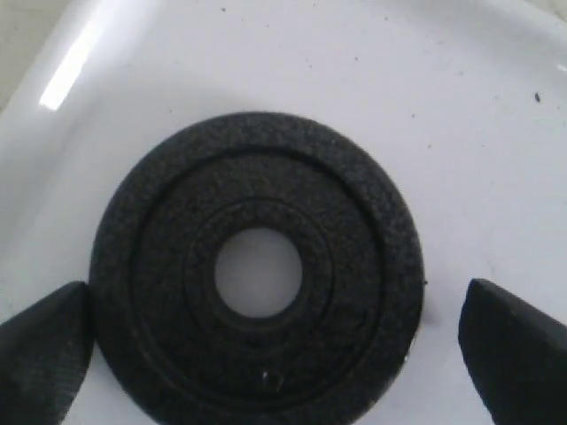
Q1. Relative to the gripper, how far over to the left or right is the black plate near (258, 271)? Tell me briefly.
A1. I'd say 0.6 cm to the left.

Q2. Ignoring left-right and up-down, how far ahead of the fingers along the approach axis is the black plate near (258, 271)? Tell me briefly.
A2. Around 0.9 cm to go.

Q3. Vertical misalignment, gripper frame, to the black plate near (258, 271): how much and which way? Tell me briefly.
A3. 0.6 cm up in the wrist view.

